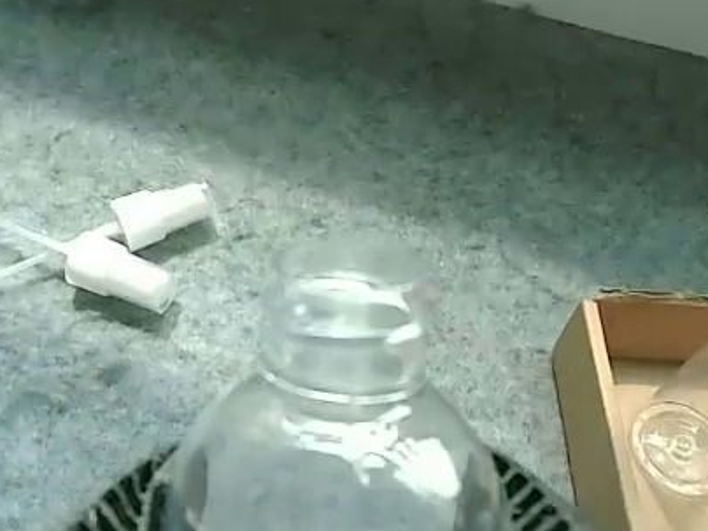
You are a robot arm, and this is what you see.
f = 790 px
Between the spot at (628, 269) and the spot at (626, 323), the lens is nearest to the spot at (626, 323).
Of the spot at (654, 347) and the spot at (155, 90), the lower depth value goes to the spot at (654, 347).
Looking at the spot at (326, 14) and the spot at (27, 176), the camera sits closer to the spot at (27, 176).
